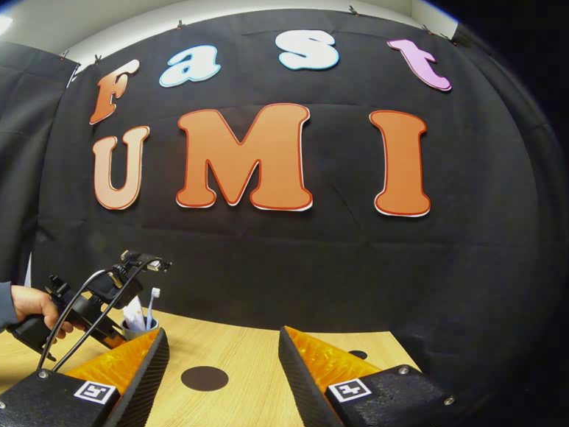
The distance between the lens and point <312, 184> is 54.1 centimetres.
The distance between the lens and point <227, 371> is 36.5 centimetres.
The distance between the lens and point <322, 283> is 56.2 centimetres.
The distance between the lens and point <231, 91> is 56.7 centimetres.
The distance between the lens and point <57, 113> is 59.5 centimetres.
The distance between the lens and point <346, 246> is 54.6 centimetres.
